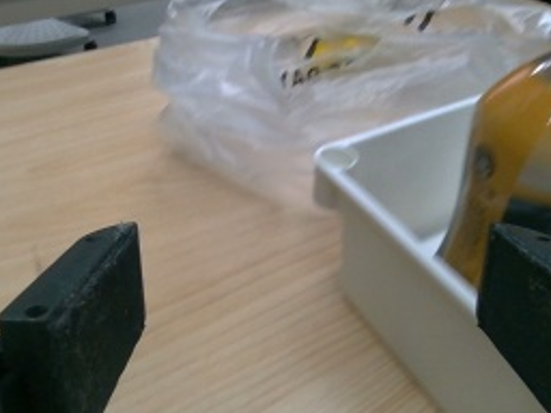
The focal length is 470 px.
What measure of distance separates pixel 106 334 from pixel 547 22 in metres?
0.40

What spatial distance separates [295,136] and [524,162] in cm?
10.9

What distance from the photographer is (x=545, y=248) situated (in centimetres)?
8.4

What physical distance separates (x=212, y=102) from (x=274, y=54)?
77 mm

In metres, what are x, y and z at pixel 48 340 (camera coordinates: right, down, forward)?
(-0.031, 0.018, 0.062)

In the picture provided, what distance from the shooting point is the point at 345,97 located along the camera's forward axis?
23.8 centimetres

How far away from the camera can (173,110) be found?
303 mm

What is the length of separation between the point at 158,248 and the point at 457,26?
1.010 feet

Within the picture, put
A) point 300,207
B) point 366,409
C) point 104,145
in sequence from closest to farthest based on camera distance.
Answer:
point 366,409 < point 300,207 < point 104,145

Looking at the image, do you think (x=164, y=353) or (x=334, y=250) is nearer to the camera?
(x=164, y=353)

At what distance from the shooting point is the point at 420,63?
0.821ft

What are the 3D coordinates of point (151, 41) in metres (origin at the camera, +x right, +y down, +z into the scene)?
(-0.132, -0.175, 0.500)

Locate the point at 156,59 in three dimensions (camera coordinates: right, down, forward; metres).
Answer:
(-0.072, -0.089, 0.282)

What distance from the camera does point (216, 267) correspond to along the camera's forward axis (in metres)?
0.27

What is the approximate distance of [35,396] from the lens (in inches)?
2.53

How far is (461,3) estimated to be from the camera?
38.6cm

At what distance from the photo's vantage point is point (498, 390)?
169 millimetres

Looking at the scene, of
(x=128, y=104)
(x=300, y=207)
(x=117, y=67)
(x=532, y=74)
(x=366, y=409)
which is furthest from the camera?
(x=117, y=67)

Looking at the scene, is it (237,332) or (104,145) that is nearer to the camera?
(237,332)

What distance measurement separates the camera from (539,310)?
8.0cm

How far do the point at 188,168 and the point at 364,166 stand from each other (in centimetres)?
14.9

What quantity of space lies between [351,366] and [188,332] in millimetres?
83

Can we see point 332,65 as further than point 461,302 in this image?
Yes
